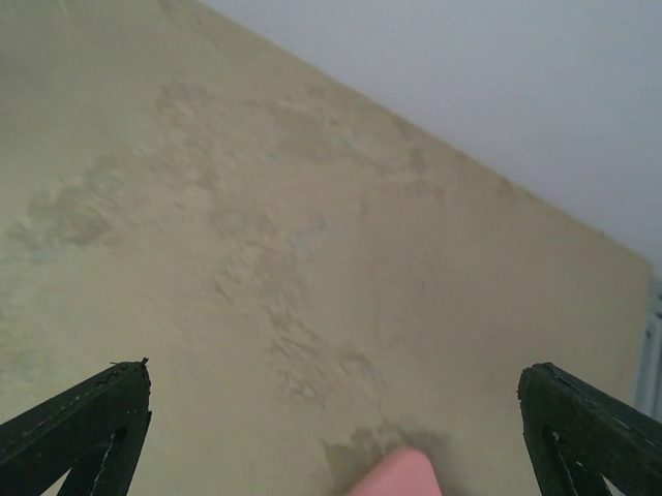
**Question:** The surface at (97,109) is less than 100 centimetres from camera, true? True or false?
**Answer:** True.

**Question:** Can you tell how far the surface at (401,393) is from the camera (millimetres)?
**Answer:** Estimated at 384 millimetres.

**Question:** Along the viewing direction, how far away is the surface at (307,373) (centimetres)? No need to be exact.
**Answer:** It's about 38 centimetres away.

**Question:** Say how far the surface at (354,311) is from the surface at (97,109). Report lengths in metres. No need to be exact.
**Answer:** Straight line: 0.39 metres.

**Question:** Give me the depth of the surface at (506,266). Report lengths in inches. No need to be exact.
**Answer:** Around 19 inches.

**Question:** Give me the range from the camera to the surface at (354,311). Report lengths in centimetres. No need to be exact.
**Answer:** Its depth is about 42 centimetres.

